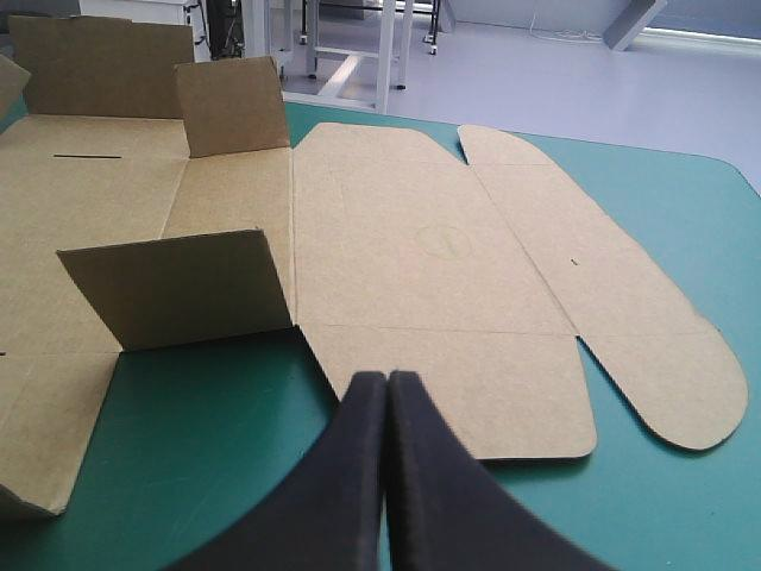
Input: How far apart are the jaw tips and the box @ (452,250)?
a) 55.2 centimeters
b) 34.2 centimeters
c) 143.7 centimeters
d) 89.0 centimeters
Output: b
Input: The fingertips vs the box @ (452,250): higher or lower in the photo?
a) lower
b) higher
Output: a
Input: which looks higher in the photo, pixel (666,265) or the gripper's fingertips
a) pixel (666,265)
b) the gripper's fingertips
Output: a
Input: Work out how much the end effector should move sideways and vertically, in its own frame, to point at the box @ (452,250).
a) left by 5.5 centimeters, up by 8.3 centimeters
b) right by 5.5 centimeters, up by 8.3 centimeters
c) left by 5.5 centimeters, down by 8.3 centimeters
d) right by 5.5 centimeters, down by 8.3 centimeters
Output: d
